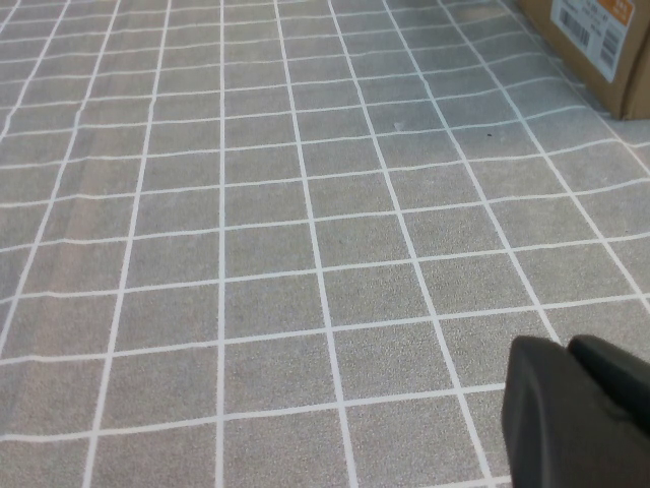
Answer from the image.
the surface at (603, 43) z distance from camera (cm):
40
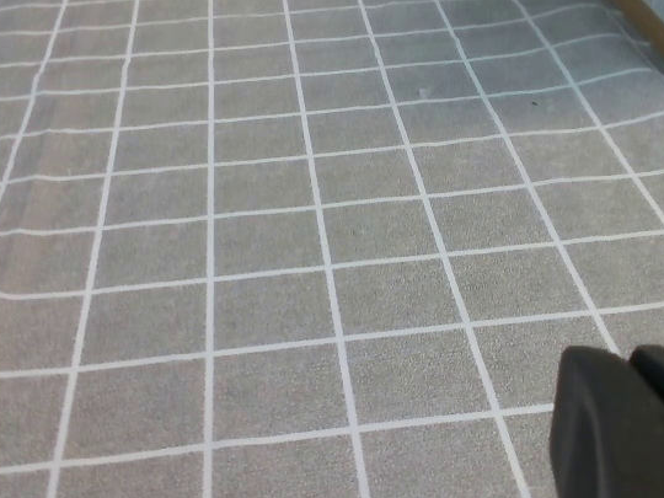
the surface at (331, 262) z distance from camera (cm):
31
